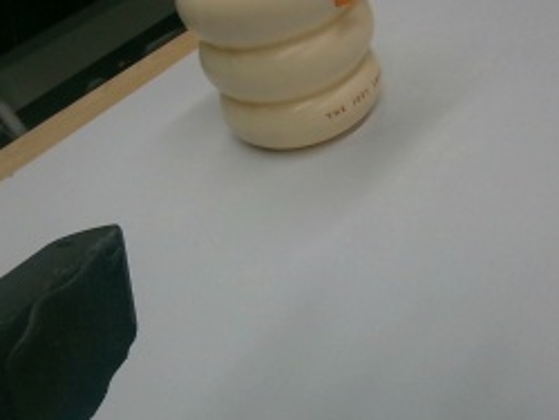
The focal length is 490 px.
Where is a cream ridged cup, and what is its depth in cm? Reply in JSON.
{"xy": [289, 59], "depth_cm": 24.8}
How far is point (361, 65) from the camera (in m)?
0.277
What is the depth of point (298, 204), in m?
0.263
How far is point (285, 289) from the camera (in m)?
0.226
